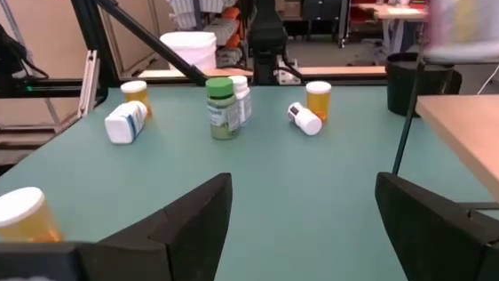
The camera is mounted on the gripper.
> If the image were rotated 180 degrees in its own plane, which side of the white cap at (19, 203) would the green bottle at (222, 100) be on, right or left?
Left.
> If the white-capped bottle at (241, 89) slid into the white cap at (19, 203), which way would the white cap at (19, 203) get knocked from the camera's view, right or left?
Left.
